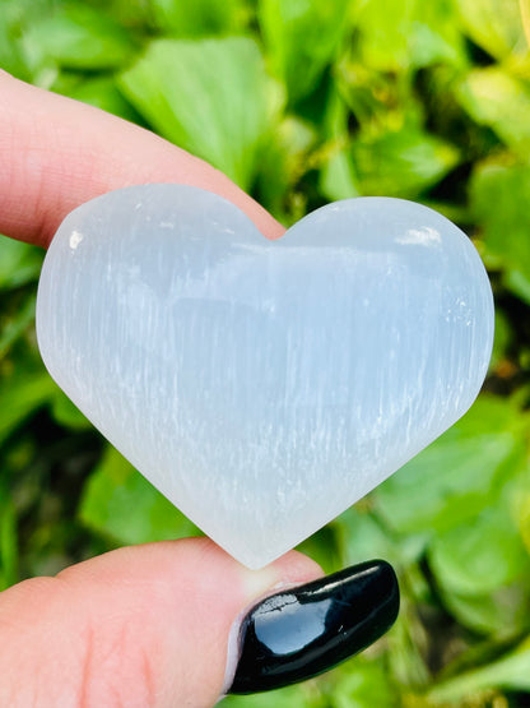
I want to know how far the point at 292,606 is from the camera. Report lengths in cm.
28.9
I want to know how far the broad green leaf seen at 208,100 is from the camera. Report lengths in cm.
37.4
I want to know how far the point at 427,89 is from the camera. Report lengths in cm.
41.6
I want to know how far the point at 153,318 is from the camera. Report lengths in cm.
26.9
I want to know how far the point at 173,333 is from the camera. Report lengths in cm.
26.9
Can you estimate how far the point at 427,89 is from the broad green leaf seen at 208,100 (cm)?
8.6
